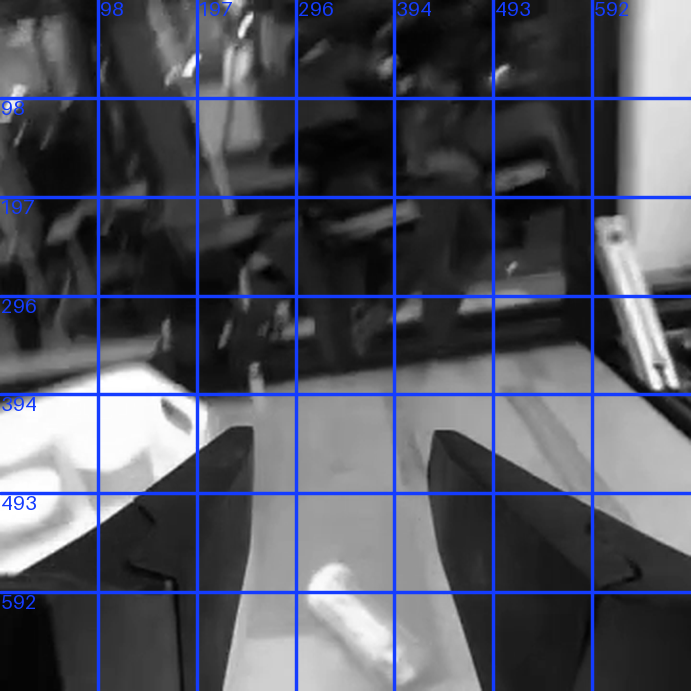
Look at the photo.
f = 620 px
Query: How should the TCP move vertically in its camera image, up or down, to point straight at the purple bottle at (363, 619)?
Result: Should be down.
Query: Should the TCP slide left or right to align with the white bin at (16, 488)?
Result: Left, as far as I can tell.
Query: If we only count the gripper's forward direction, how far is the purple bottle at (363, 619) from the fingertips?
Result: Estimated 129 mm.
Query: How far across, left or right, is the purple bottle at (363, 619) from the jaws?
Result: 23 mm right, roughly.
